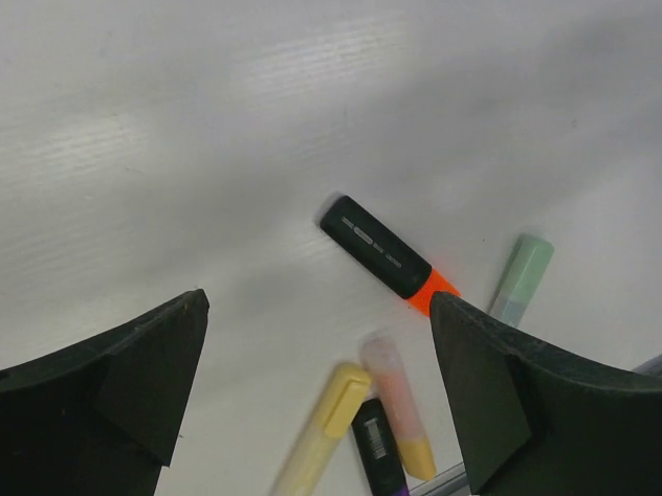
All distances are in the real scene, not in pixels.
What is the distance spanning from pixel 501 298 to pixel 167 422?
239mm

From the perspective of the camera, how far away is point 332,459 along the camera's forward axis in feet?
0.926

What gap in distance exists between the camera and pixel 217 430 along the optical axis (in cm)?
24.8

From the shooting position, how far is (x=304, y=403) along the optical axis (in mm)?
263

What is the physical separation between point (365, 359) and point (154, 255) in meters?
0.143

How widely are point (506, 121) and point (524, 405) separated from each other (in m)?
0.223

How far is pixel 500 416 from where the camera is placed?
8.7 centimetres

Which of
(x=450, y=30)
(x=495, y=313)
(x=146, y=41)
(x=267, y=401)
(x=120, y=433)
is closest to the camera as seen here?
(x=120, y=433)

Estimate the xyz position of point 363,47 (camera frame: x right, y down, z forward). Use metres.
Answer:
(0.017, -0.106, 0.216)

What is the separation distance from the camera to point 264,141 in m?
0.213

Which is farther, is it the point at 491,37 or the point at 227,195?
the point at 491,37

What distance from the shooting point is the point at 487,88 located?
9.67 inches

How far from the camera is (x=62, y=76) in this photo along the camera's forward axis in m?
0.179

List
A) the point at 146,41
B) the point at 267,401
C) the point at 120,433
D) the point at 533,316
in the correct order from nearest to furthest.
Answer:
the point at 120,433 → the point at 146,41 → the point at 267,401 → the point at 533,316

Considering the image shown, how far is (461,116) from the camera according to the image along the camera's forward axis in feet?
0.803

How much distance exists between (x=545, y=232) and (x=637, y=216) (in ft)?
0.302

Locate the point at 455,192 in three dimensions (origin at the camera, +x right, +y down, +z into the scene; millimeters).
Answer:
(78, -35, 257)

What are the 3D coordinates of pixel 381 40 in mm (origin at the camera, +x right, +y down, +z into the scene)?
(27, -111, 218)

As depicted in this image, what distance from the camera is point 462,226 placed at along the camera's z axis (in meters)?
0.266

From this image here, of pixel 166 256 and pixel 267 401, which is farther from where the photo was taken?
pixel 267 401

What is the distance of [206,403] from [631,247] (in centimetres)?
33.8

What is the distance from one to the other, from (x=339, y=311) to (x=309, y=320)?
0.020 metres

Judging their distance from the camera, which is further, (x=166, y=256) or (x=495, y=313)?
(x=495, y=313)
